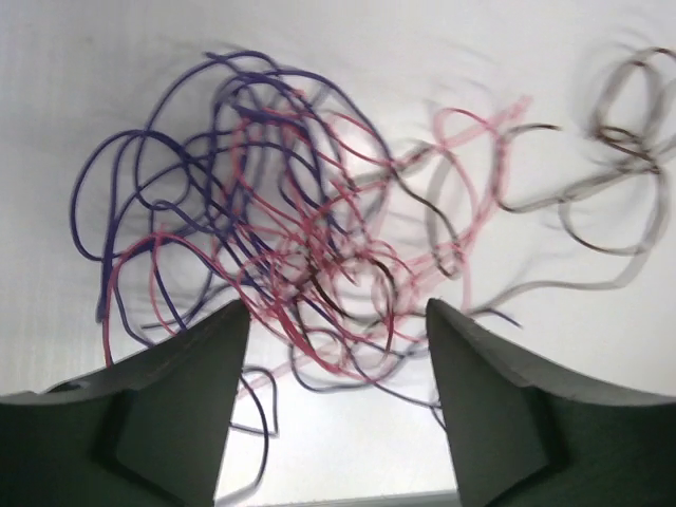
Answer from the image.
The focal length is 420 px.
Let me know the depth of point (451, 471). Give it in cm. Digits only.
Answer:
29.0
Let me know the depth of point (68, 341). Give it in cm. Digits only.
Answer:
18.0
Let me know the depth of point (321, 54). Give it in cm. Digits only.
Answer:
16.0
